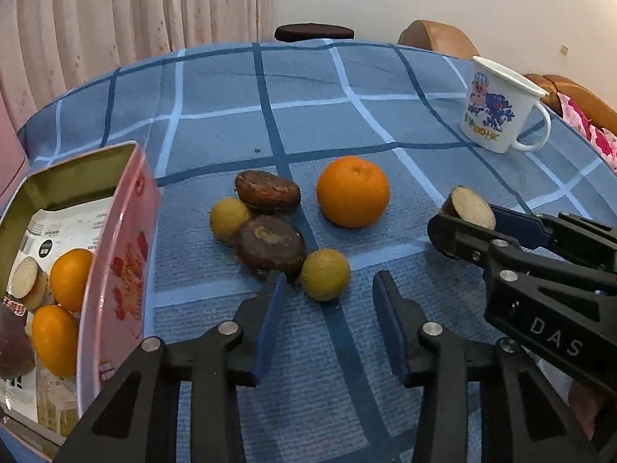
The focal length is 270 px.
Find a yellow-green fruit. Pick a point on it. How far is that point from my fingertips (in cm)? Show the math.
Where the fingertips would meet: at (326, 278), depth ≈ 13.1 cm
Yellow-green fruit: at (325, 273), depth ≈ 12.4 cm
Ahead = object depth − fingertip depth = 12.4 − 13.1 = -0.7 cm
Right of the fingertips ≈ -0.1 cm
Down from the fingertips ≈ -0.5 cm
Straight-line distance = √(ahead² + right² + down²) = √((-0.7)² + (-0.1)² + (-0.5)²) = 0.9 cm
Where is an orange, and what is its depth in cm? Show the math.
Pixel: (354, 193)
Edge pixels: (318, 179), (386, 205)
Apparent size = √((386 − 318)² + (205 − 179)²) = 73 px
True size ≈ 4.4 cm
Distance from the camera = focal length × true size ÷ apparent size = 270 × 4.4 ÷ 73 = 16.3 cm
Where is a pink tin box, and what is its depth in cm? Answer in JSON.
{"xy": [114, 175], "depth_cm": 15.6}
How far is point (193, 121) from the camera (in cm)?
24.3
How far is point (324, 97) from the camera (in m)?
0.294
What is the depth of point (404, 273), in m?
0.149
